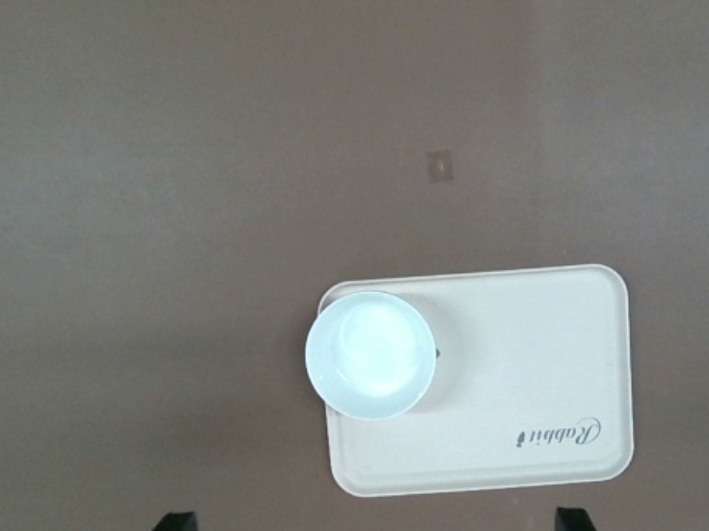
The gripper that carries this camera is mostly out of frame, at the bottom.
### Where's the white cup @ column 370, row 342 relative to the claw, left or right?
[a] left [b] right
a

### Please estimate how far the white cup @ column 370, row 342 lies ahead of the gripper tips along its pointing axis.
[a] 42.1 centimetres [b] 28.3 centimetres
a

